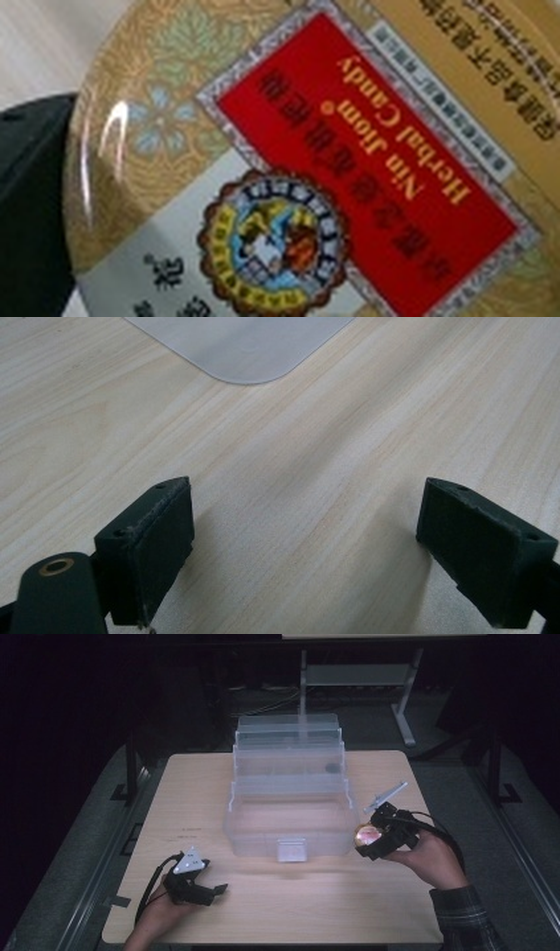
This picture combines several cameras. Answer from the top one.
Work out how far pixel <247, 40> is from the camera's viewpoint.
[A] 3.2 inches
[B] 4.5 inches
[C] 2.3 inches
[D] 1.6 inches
A
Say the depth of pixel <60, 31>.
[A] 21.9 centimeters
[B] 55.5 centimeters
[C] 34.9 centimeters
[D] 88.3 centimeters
A
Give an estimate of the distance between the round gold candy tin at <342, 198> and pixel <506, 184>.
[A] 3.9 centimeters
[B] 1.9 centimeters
B
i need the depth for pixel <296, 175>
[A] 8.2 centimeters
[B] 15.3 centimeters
A
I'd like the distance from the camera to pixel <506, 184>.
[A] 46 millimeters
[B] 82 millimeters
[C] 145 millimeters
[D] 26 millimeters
B
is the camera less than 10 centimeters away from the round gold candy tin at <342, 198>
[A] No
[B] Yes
B
